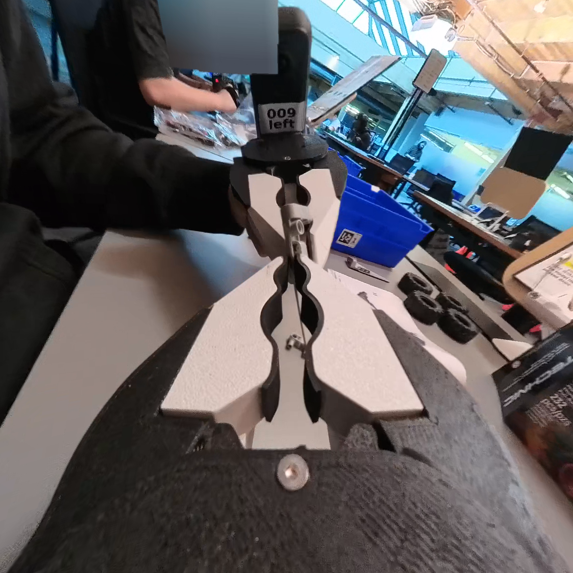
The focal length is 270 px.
Checking: how far is pixel (318, 516) from my camera right now? [centimetres] Number only. Answer: 4.5
At what distance from the camera does pixel (442, 424) appear? [centimetres] Number only. Answer: 6.1
Could you check if pixel (330, 205) is closer to the camera than 26 cm? Return a boolean. Answer: True
Distance, pixel (327, 310) to pixel (318, 516)? [centimetres] Number only. Answer: 5.8
If I'm looking through this camera, how far away is pixel (327, 310)? [centimetres] Number only. Answer: 9.4
Does pixel (184, 330) appear deeper in the image than pixel (386, 510)? Return a boolean. Answer: True
What's the straight distance from pixel (386, 510) over to pixel (330, 205)? [centimetres] Number only. Answer: 16.7
